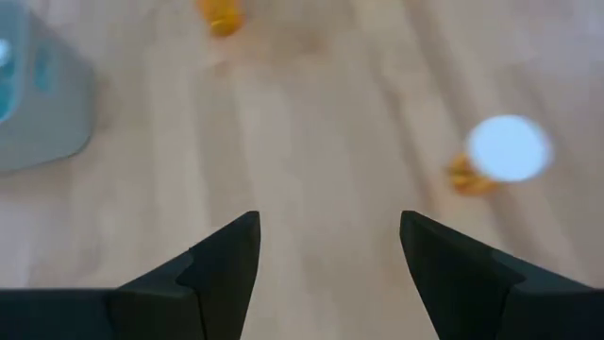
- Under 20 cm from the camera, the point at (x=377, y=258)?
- No.
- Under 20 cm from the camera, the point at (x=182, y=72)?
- No.
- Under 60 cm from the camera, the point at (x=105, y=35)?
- Yes.
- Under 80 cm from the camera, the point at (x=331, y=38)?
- Yes.
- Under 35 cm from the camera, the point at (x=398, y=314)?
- Yes.
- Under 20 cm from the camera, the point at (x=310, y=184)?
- No.
